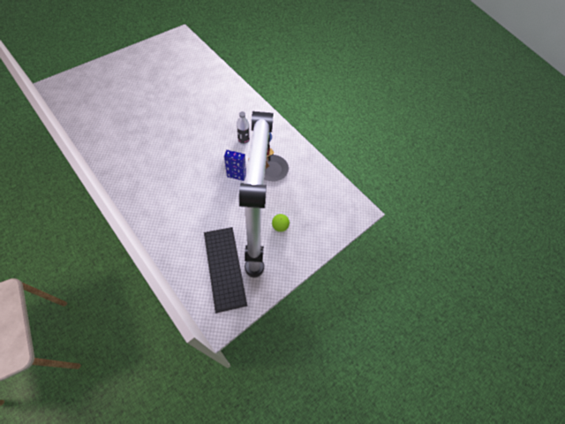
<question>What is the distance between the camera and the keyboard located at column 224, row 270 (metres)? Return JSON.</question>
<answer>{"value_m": 1.37}</answer>
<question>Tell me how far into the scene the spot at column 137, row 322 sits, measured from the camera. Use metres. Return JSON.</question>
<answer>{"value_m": 1.94}</answer>
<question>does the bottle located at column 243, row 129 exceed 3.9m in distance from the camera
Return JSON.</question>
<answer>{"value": false}</answer>
